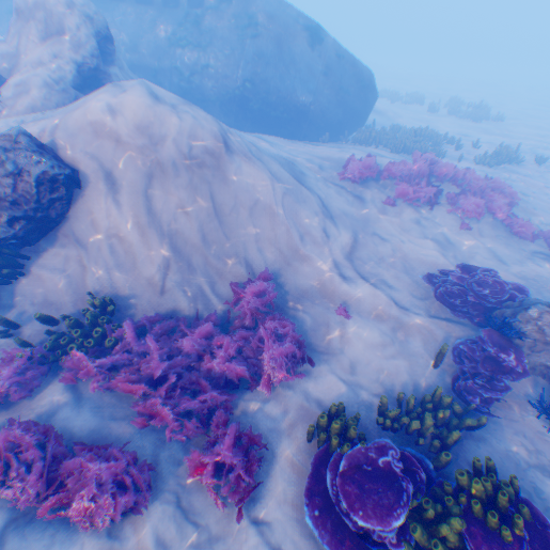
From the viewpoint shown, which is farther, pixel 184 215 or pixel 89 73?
pixel 89 73

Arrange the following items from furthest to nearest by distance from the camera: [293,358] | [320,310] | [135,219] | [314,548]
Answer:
[320,310]
[135,219]
[293,358]
[314,548]

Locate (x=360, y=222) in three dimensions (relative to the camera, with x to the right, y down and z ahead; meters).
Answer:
(2.66, -1.62, 10.63)

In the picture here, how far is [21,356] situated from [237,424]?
13.7ft

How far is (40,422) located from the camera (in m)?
5.67

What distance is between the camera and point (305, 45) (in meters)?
15.7

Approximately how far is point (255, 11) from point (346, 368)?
16.3m

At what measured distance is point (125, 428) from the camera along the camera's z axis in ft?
19.5

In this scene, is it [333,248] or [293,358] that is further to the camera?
[333,248]

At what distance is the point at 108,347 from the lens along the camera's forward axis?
672 centimetres

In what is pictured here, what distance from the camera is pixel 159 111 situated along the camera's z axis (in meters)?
7.76

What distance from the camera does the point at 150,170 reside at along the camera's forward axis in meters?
7.50

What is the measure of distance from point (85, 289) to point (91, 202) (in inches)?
74.3

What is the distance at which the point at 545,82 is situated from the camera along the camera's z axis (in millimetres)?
49657

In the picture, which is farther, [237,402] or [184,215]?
[184,215]

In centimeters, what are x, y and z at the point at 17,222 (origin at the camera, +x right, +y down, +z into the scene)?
(-510, -103, 685)

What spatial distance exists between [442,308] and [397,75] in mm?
47417

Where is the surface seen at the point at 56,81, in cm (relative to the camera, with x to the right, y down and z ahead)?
(-650, -573, 1033)

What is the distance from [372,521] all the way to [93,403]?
5.06 m

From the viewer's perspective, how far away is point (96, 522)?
4636mm

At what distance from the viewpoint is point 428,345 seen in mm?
7715

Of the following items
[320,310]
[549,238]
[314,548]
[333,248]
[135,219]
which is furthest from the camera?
[549,238]

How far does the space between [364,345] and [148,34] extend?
17.5 meters
